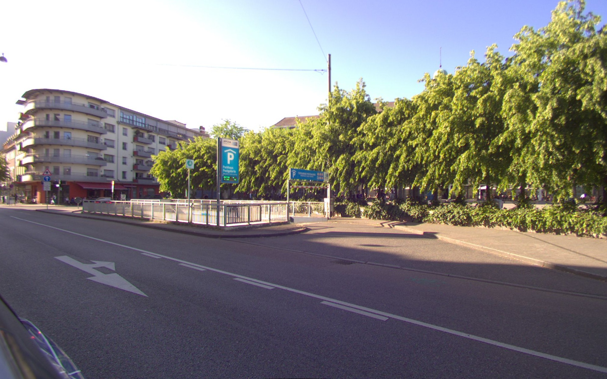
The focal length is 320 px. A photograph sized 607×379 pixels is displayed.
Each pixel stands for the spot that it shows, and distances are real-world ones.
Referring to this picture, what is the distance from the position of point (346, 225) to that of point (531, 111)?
9551 mm

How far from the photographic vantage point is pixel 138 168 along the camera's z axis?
64.1 metres

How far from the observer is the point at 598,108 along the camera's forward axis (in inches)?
393

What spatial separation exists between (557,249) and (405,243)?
13.1 ft

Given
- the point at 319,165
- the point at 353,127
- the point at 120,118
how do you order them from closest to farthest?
the point at 353,127 → the point at 319,165 → the point at 120,118

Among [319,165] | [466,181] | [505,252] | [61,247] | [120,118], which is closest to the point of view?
[505,252]

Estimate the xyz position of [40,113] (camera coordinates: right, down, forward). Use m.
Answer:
(-42.40, -11.98, 51.85)

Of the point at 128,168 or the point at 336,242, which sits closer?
the point at 336,242

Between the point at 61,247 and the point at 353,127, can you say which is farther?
the point at 353,127

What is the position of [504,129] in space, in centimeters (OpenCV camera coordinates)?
(813, -228, 1246)

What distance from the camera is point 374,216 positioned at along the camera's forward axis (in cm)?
1861

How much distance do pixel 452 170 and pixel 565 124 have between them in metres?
4.14

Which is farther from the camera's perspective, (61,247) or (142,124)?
(142,124)

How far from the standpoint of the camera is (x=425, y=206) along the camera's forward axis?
640 inches

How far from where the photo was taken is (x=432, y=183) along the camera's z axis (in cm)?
1541

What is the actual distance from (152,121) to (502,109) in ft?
232

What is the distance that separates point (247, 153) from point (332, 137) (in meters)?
10.8

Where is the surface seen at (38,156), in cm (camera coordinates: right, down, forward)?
(-4302, -517, 5209)

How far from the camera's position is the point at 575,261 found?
23.3ft

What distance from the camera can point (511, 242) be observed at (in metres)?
9.94

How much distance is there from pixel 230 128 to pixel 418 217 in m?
46.0

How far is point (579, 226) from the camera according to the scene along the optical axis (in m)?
10.8

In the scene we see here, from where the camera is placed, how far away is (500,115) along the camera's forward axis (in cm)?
1201
